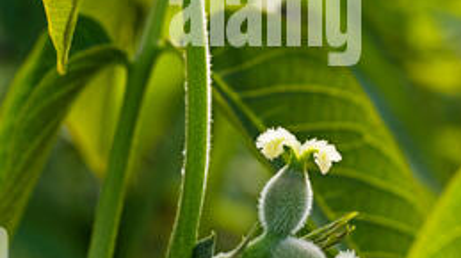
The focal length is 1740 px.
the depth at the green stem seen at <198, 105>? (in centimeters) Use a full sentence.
The green stem seen at <198, 105> has a depth from the camera of 27.8 centimetres.
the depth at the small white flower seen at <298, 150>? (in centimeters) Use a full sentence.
The small white flower seen at <298, 150> has a depth from the camera of 28.2 centimetres.
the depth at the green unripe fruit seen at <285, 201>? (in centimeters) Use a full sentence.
The green unripe fruit seen at <285, 201> has a depth from the camera of 27.7 centimetres.
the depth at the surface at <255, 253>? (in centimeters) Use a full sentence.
The surface at <255, 253> has a depth from the camera of 27.9 centimetres.
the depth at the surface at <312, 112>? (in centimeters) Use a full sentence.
The surface at <312, 112> has a depth from the camera of 33.9 centimetres.
